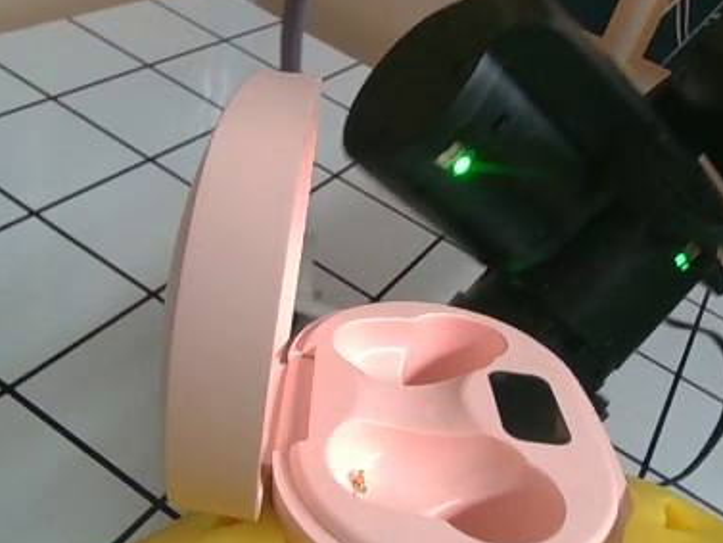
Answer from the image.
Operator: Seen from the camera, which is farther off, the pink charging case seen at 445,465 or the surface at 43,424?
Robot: The surface at 43,424 lies farther out.
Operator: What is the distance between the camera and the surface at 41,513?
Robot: Around 350 mm.
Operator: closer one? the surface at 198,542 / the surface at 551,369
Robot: It's the surface at 198,542.
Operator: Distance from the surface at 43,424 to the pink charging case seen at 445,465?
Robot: The distance is about 345 mm.
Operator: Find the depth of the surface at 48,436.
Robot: Approximately 380 mm.
